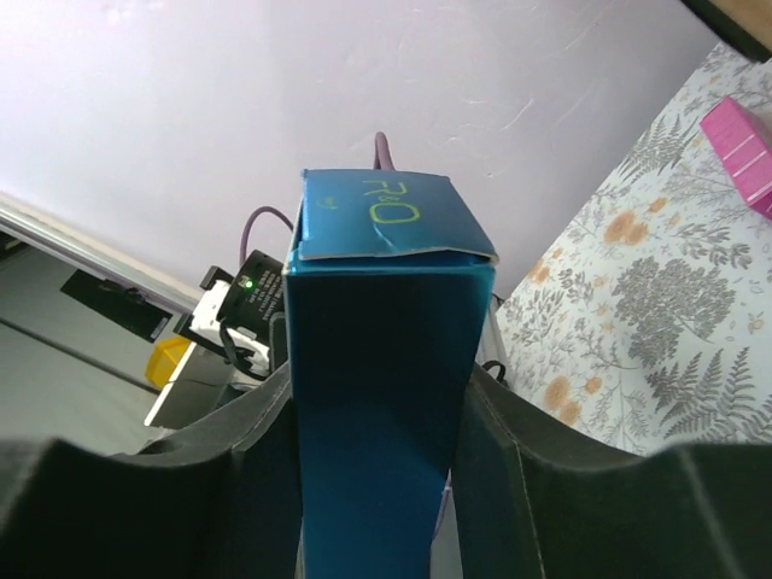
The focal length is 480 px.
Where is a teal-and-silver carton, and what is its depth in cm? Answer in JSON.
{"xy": [390, 274], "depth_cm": 8.7}
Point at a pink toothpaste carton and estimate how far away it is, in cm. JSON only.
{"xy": [741, 139], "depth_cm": 40.7}
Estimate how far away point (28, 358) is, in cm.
288.9
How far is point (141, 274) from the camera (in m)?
0.86
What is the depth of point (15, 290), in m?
3.05
